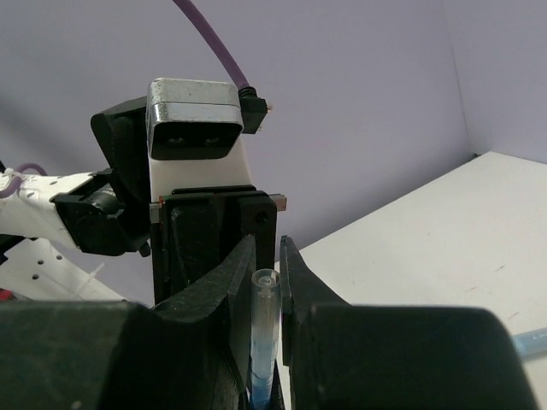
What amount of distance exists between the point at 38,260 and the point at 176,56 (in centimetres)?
39.8

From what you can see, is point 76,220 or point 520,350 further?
point 520,350

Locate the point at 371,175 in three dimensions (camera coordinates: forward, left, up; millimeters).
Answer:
(795, -214, 64)

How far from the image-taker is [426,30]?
2.350 ft

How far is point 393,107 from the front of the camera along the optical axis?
2.473 feet

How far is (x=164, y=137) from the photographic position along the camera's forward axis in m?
0.16

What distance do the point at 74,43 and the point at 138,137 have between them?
46.9cm

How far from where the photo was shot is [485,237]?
509mm

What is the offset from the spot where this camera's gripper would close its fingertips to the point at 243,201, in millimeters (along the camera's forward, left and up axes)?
(35, 15, 20)

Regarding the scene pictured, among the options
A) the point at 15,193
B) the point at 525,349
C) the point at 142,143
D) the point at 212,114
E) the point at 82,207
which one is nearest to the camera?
the point at 212,114

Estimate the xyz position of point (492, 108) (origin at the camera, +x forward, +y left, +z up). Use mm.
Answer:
(698, -445, 197)

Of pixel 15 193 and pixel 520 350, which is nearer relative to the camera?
pixel 15 193

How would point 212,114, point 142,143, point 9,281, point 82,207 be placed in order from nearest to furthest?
point 212,114 → point 142,143 → point 82,207 → point 9,281

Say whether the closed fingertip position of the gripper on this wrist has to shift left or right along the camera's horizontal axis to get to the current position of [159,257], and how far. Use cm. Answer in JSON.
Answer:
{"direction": "left", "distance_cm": 5.9}

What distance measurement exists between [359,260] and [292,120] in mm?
319

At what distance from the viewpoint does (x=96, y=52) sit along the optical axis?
0.56 m

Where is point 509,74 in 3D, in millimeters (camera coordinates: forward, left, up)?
(620, -428, 239)

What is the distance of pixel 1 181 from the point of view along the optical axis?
0.31m

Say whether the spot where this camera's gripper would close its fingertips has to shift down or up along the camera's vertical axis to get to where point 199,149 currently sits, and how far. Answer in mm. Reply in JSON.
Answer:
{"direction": "up", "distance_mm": 47}

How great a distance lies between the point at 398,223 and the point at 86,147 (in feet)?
1.94

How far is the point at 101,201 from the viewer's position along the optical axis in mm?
253

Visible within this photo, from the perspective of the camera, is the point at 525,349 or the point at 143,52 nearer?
the point at 525,349

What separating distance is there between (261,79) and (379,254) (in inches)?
15.70

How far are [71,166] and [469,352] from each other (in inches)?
27.90

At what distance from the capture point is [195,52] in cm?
60.4

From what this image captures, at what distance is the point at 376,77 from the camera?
2.363ft

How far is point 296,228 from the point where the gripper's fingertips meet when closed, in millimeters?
641
